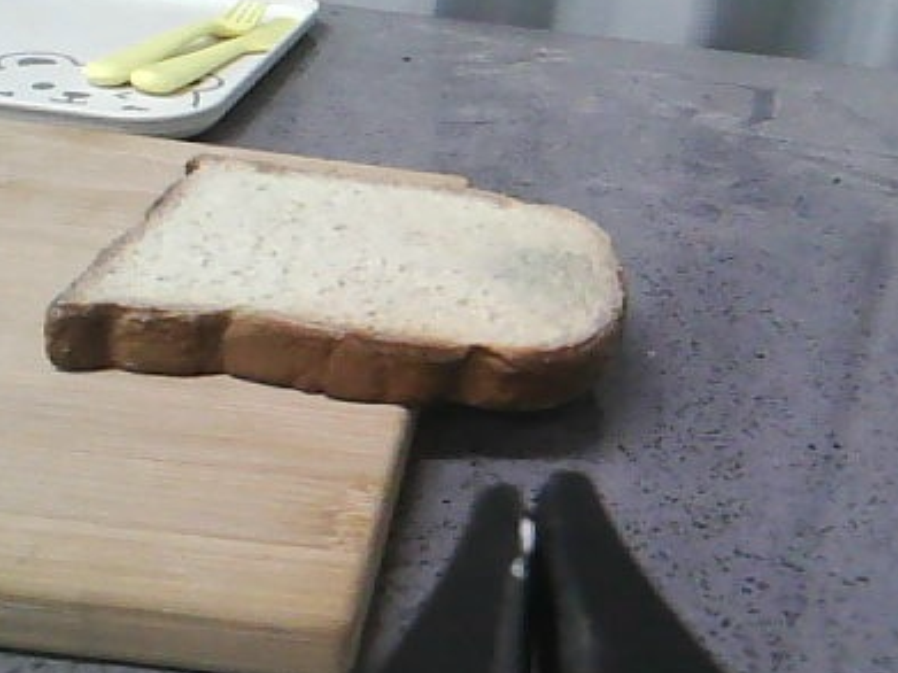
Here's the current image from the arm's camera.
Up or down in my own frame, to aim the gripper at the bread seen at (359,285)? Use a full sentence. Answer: In the gripper's own frame, pointing straight at the bread seen at (359,285) requires the gripper to move down.
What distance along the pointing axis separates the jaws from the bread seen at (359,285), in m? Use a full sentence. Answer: The remaining forward travel before the fingers are even with the bread seen at (359,285) is 0.177 meters.
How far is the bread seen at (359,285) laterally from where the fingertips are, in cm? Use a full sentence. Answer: The left-right offset of the bread seen at (359,285) with respect to the end effector is 4.7 centimeters to the left.
